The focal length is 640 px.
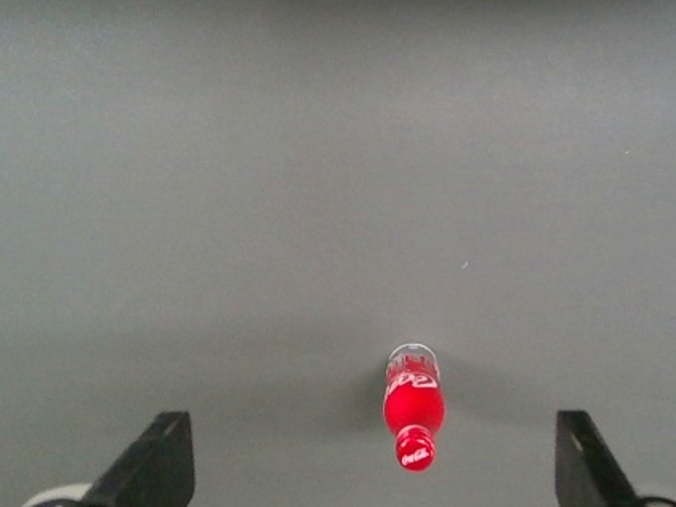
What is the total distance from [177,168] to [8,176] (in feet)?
0.528

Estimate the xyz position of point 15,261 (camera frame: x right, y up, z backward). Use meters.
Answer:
(-0.313, -0.006, -0.667)

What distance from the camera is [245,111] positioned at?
618mm

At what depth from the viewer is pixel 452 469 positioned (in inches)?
25.85

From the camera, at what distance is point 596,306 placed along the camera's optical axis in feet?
2.005

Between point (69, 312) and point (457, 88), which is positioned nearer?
point (457, 88)

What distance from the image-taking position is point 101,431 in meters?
0.695

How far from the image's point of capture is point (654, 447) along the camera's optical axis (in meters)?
0.634

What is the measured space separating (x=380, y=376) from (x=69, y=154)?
0.378 metres

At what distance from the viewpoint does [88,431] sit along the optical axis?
0.692 metres

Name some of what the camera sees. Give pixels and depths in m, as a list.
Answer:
- bottle (414, 408): 0.569 m

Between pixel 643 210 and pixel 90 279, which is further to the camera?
pixel 90 279

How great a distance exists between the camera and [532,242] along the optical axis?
608mm

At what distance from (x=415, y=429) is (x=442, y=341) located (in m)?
0.118

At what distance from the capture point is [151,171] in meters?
0.636

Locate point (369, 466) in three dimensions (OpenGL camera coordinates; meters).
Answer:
(0.033, -0.215, -0.665)

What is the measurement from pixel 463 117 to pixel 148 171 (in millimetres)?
310
